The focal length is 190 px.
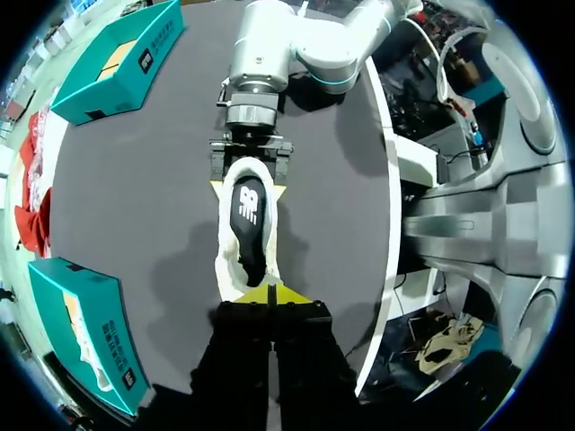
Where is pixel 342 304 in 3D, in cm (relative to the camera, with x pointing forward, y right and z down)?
(36.9, 13.8, 20.1)

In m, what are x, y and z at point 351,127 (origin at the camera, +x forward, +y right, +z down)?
(0.397, 0.171, -0.206)

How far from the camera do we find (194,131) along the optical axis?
13.29 inches

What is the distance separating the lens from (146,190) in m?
0.316

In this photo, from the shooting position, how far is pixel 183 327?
1.019 feet

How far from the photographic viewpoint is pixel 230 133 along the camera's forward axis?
0.287m

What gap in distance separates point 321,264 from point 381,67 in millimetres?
2189

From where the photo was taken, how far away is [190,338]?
0.311 metres

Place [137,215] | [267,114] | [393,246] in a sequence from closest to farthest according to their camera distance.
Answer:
1. [267,114]
2. [137,215]
3. [393,246]

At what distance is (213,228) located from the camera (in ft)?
1.101

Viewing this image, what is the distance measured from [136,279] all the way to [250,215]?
11.40 inches

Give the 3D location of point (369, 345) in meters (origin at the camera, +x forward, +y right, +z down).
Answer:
(0.378, 0.242, 0.355)

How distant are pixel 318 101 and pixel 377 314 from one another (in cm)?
54.4

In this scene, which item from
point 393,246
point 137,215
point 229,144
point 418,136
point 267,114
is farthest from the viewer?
point 418,136

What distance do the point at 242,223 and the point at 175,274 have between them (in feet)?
0.573

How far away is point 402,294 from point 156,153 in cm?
98.9

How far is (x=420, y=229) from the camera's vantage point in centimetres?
55.7

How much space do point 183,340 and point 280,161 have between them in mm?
418

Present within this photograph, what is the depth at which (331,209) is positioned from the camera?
1.229 ft

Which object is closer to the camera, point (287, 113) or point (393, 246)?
point (287, 113)

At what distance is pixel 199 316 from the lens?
319mm

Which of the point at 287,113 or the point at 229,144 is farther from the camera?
the point at 287,113

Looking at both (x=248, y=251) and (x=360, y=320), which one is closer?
(x=248, y=251)
